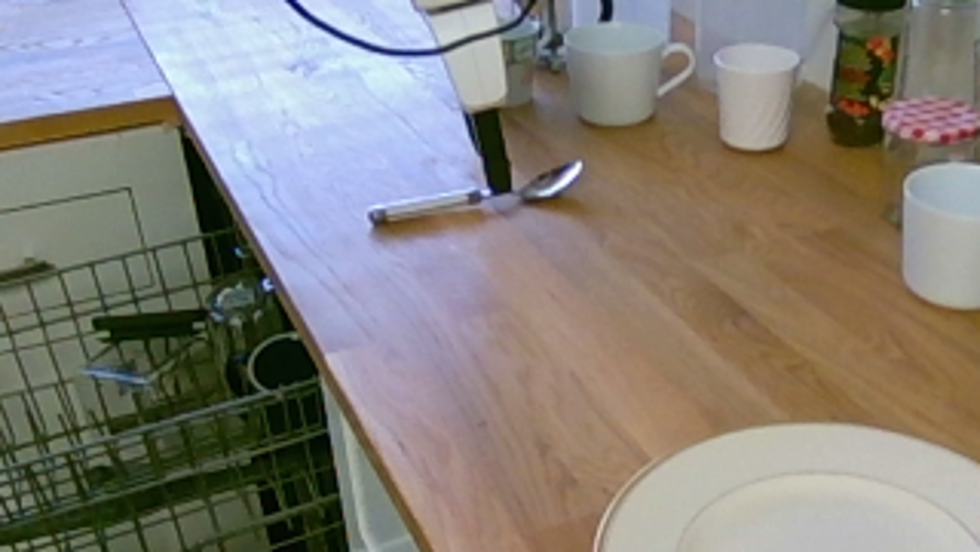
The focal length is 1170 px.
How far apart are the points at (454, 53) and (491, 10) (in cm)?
4.2
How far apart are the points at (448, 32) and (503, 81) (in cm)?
5.4
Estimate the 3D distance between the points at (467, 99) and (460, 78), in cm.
1.7
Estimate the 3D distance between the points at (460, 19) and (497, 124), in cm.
10.4
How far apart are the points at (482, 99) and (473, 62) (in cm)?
2.9
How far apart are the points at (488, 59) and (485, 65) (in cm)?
0.5
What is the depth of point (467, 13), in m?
0.86
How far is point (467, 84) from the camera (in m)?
0.88
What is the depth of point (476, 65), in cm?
87.2
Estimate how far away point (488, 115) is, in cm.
93.6
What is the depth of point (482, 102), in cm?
88.9
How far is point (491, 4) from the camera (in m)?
0.87
